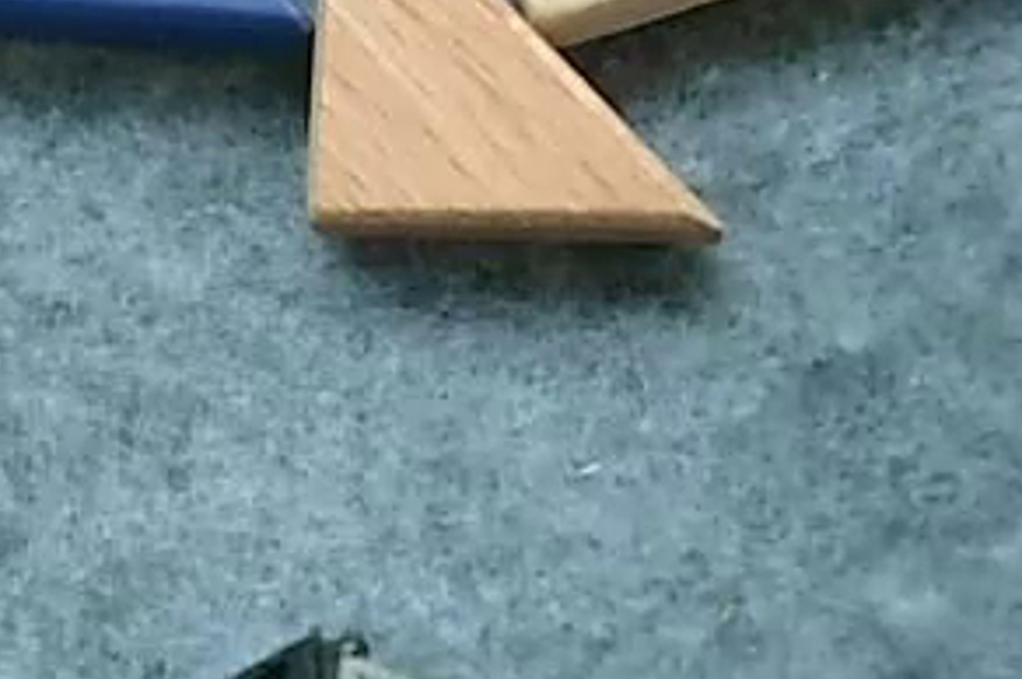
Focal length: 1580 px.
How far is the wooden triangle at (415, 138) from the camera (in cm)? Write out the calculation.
Real span ≈ 2.3 cm
Edge pixels: (326, 226), (531, 26)
Apparent span = √((531 − 326)² + (226 − 26)²) = 286 px
Depth = focal length × real span ÷ apparent span = 1580 × 2.3 ÷ 286 = 12.7 cm
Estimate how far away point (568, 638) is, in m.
0.134
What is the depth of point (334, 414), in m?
0.138
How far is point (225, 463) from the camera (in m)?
0.139
